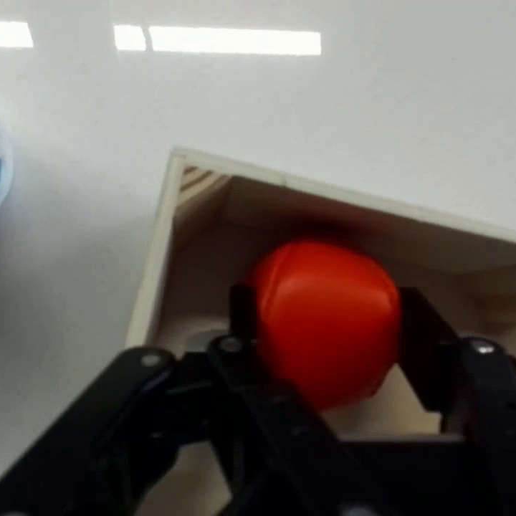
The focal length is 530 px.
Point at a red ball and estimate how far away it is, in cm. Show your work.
Position in the image: (328, 298)
Edge pixels: (319, 241), (339, 406)
Size in the image = √((339 − 319)² + (406 − 241)²) = 166 px
True size ≈ 4.9 cm
Depth = focal length × true size / size in the image = 530 × 4.9 / 166 = 15.6 cm
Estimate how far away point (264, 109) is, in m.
0.209
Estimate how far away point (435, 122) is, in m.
0.213
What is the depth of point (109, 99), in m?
0.204
